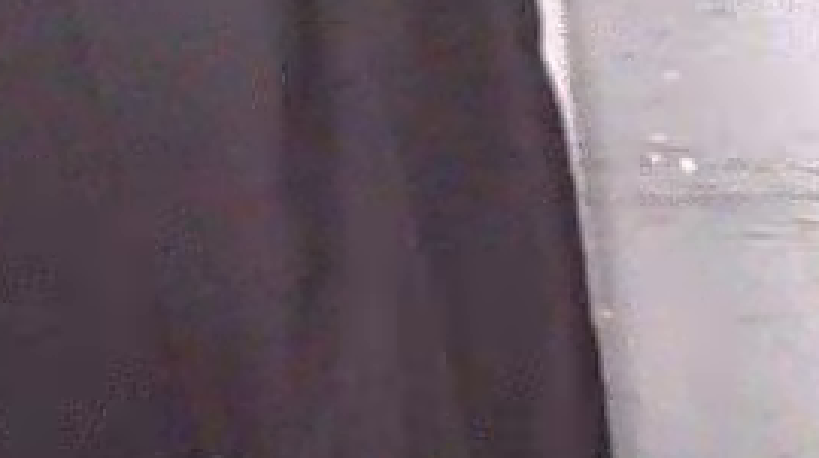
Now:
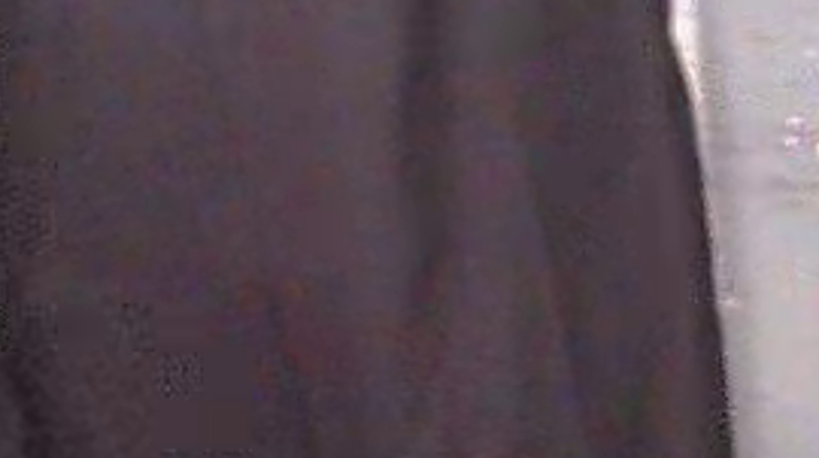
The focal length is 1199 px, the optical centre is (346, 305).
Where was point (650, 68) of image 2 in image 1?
[524, 85]
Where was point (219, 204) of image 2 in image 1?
[106, 225]
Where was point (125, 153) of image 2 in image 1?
[10, 175]
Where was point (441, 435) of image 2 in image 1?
[331, 450]
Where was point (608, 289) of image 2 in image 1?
[489, 304]
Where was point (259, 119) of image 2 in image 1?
[143, 141]
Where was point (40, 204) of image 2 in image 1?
out of view
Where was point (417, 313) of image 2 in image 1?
[304, 331]
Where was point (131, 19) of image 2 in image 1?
[14, 43]
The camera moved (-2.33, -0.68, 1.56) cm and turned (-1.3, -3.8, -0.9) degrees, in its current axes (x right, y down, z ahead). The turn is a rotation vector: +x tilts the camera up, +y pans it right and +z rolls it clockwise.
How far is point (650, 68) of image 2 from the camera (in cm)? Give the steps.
Match in image 1: (524, 85)
Lens distortion: small
With the camera's turn undone = (524, 85) rotated by (1.3, 3.8, 0.9) degrees = (611, 57)
Disparity in x = 611 − 650 = -39 px
Pixels from centre = 611 − 346 = 265 px
Depth = (focal length × move right − pixels from centre × move ahead) / disparity = (1199 × (-2.33) − 265 × 1.56) / (-39) = (-2793.67 − 413.4) / (-39) = -3207.07 / (-39) = 82.2 cm
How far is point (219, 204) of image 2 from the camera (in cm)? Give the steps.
Match in image 1: (106, 225)
Lens distortion: small
With the camera's turn undone = (106, 225) rotated by (1.3, 3.8, 0.9) degrees = (189, 196)
Disparity in x = 189 − 219 = -30 px
Pixels from centre = 189 − 346 = -157 px
Depth = (focal length × move right − pixels from centre × move ahead) / disparity = (1199 × (-2.33) − (-157) × 1.56) / (-30) = (-2793.67 − (-244.92)) / (-30) = -2548.75 / (-30) = 85.0 cm
